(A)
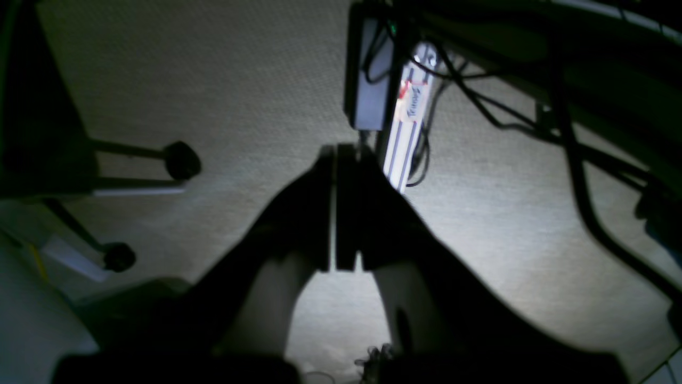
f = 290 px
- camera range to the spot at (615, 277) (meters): 1.094
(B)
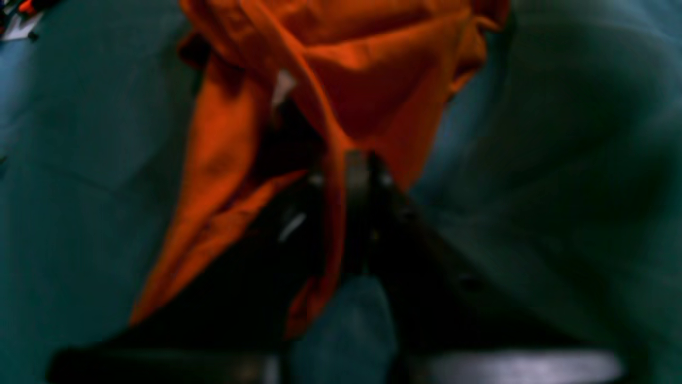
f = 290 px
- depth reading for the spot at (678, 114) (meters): 0.145
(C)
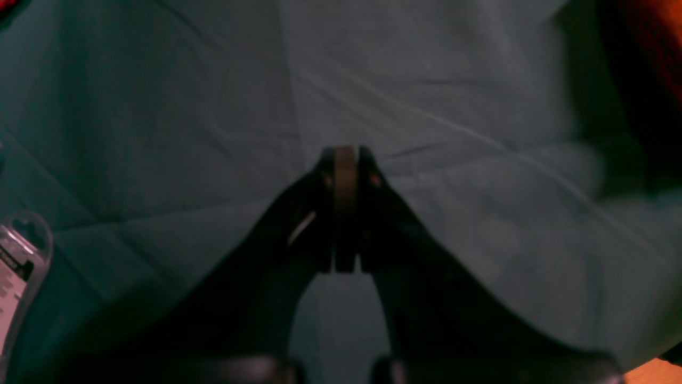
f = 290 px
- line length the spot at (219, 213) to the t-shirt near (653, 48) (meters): 0.319
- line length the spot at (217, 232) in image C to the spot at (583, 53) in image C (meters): 0.286
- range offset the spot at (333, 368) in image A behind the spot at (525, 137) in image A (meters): 0.617
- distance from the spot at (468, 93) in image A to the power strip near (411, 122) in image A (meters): 0.154
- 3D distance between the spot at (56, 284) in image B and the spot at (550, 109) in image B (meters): 0.326
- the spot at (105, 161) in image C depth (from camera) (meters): 0.198
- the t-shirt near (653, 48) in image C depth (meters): 0.195
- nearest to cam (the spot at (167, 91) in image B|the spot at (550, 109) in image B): spot at (550, 109) in image B
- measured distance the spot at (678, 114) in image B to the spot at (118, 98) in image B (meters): 0.364
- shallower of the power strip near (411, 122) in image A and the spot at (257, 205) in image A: power strip near (411, 122) in image A
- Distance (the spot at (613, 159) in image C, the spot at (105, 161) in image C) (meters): 0.351
